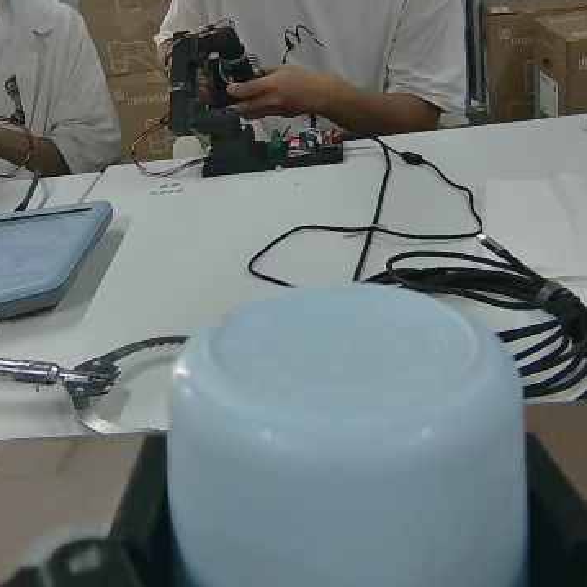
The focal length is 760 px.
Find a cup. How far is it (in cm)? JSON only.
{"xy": [345, 435], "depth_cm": 10.4}
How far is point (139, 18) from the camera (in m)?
2.80
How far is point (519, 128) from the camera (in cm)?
105.9
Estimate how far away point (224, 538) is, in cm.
11.0
